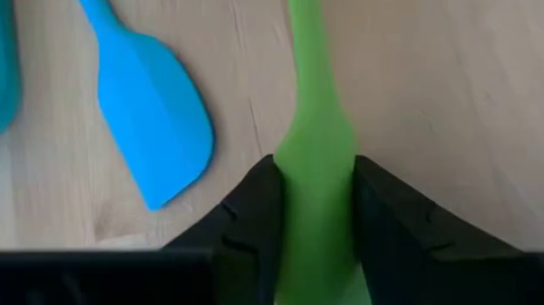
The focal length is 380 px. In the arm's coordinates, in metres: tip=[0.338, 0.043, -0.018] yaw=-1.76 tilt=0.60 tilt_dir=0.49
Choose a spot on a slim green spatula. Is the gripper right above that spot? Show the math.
Slim green spatula: at (322, 291)
Where the gripper would land: (319, 174)
Gap right in the picture: about 0.006 m
Gap up in the picture: about -0.026 m
Picture right, in the arm's axes = (cos(yaw), sin(yaw)) = (cos(-1.76), sin(-1.76)) = (-0.188, -0.982)
Picture up, in the arm's axes = (-sin(yaw), cos(yaw)) = (0.982, -0.188)
Move = gap right * picture right + gap up * picture up = 0.006 * (-0.188, -0.982) + (-0.026) * (0.982, -0.188) = (-0.027, -0.001) m
New position = tip + move = (0.338, 0.043) + (-0.027, -0.001) = (0.311, 0.042) m
Length of the move = sqrt((-0.027)^2 + (-0.001)^2) = 0.027 m
Lined up (within 0.02 m)? 0.027 >= 0.02, so no
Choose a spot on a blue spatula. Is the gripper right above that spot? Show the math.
Blue spatula: at (152, 106)
Where the gripper would land: (319, 174)
Gap right in the picture: about -0.051 m
Gap up in the picture: about 0.021 m
Picture right, in the arm's axes = (cos(yaw), sin(yaw)) = (cos(-1.76), sin(-1.76)) = (-0.188, -0.982)
Picture up, in the arm's axes = (-sin(yaw), cos(yaw)) = (0.982, -0.188)
Move = gap right * picture right + gap up * picture up = -0.051 * (-0.188, -0.982) + 0.021 * (0.982, -0.188) = (0.030, 0.046) m
New position = tip + move = (0.338, 0.043) + (0.030, 0.046) = (0.368, 0.089) m
Length of the move = sqrt(0.030^2 + 0.046^2) = 0.055 m
Lined up (within 0.02 m)? 0.055 >= 0.02, so no
